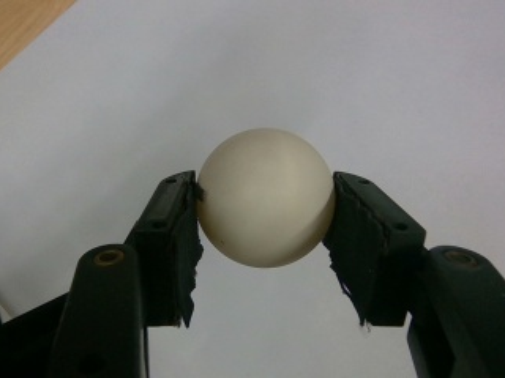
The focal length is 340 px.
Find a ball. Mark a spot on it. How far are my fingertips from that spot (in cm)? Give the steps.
Where the fingertips would meet: at (261, 211), depth ≈ 11.4 cm
Ball: at (256, 230), depth ≈ 8.9 cm
Forward = object depth - fingertip depth = 8.9 - 11.4 = -2.5 cm
Right of the fingertips ≈ -0.3 cm
Down from the fingertips ≈ 0.3 cm
Total distance = √(forward² + right² + down²) = √((-2.5)² + (-0.3)² + 0.3²) = 2.5 cm
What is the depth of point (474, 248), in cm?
23.9
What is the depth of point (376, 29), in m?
0.26
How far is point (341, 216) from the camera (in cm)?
9.5
